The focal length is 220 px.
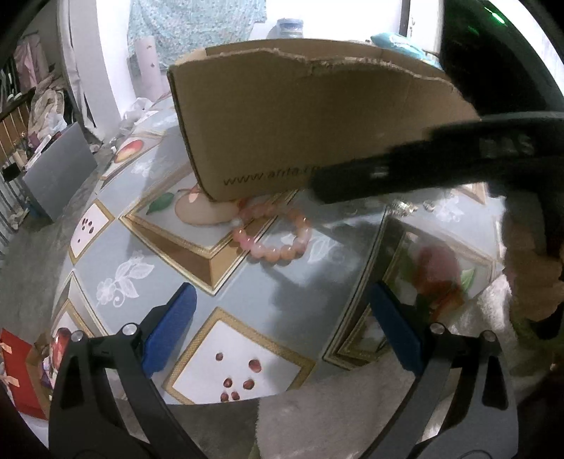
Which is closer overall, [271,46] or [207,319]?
[207,319]

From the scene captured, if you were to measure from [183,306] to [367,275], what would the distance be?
112 mm

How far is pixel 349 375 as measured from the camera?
0.323 ft

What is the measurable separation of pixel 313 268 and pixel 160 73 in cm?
225.1

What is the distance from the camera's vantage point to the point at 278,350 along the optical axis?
0.11m

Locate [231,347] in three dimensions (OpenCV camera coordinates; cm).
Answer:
(-3.0, 7.0, 10.6)

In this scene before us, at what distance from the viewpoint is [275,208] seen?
170 mm

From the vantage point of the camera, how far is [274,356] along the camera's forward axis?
0.10m

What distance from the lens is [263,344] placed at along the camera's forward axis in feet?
0.35

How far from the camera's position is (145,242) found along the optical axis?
0.15 meters

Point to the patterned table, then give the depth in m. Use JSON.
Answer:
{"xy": [289, 293], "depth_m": 0.127}

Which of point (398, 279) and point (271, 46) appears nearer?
point (398, 279)

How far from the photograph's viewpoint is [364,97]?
0.12 m

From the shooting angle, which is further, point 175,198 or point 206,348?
point 175,198

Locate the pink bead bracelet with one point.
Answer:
[273,231]

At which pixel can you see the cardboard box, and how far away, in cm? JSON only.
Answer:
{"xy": [310, 124], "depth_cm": 13.4}

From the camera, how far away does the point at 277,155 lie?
150 mm

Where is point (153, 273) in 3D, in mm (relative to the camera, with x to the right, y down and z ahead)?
(-93, 35, 133)

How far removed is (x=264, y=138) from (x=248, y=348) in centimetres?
13.1

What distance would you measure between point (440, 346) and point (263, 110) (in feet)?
0.49
